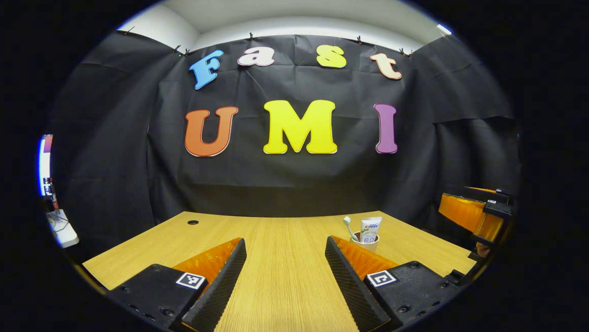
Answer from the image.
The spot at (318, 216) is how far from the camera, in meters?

approximately 0.532 meters

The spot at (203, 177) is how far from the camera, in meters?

approximately 0.476 meters

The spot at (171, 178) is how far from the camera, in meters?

approximately 0.471 meters

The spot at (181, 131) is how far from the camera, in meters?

approximately 0.473 meters

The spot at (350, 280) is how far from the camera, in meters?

approximately 0.067 meters

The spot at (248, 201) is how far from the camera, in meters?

approximately 0.494 meters

